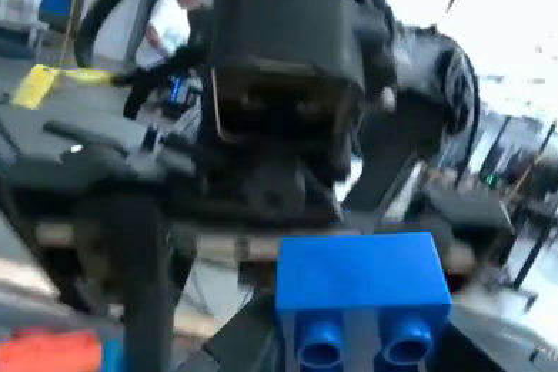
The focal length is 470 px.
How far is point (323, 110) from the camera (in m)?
0.161
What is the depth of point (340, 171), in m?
0.181
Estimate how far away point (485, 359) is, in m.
0.075
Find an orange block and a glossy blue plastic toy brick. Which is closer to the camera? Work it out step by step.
Orange block: at (56, 358), depth ≈ 32.5 cm
Glossy blue plastic toy brick: at (364, 300), depth ≈ 8.6 cm
Compare the depths: 8.6 < 32.5
Closer: glossy blue plastic toy brick
